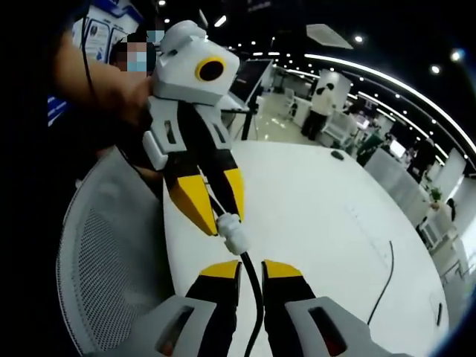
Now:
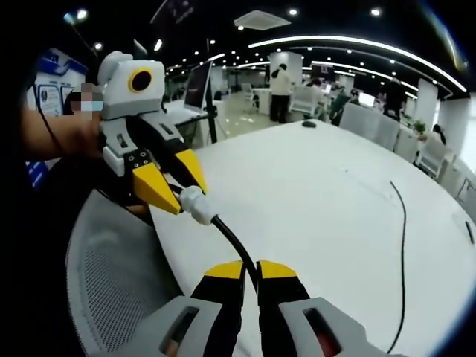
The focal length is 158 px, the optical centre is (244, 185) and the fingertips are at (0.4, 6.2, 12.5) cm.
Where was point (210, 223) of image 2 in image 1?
[238, 255]
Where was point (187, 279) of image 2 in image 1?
[181, 275]
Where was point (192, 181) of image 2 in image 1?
[233, 208]
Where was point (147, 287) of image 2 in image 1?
[138, 260]
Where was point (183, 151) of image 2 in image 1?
[232, 169]
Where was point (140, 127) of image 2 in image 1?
[192, 120]
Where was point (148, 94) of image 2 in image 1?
[212, 87]
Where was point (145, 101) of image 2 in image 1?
[205, 93]
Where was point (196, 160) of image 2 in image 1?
[241, 182]
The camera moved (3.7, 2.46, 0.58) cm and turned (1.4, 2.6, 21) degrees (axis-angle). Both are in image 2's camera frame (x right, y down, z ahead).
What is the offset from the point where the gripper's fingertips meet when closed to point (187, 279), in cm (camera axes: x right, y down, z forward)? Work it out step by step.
In image 1: (181, 275)
Lens distortion: too large to triangulate
Estimated depth: about 23.3 cm
Right of the camera: about -10.4 cm
Down from the camera: about 16.9 cm
Offset = (right, down, depth) - fingertips = (-10.4, 16.9, 23.3) - (0.4, 6.2, 12.5) = (-10.8, 10.7, 10.8) cm
Would the fingertips close on that exact spot? no
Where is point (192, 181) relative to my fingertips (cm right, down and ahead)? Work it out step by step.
In image 1: (233, 208)
Lens distortion: small
With the camera's turn undone = (233, 208) rotated by (-1.4, -2.6, -21) degrees = (236, 216)
Shift in x = 236 - 192 = 44 px
Pixels from centre = 236 - 244 = -8 px
Depth = (focal length * move right - pixels from centre * move ahead) / shift = (158 * 3.7 - (-8) * 0.58) / 44 = (584.6 - (-4.64)) / 44 = 589.24 / 44 = 13.4 cm
Right of the camera: about -4.6 cm
Down from the camera: about -0.3 cm
Offset = (right, down, depth) - fingertips = (-4.6, -0.3, 13.4) - (0.4, 6.2, 12.5) = (-5.0, -6.5, 0.9) cm
Would the fingertips close on that exact spot? no
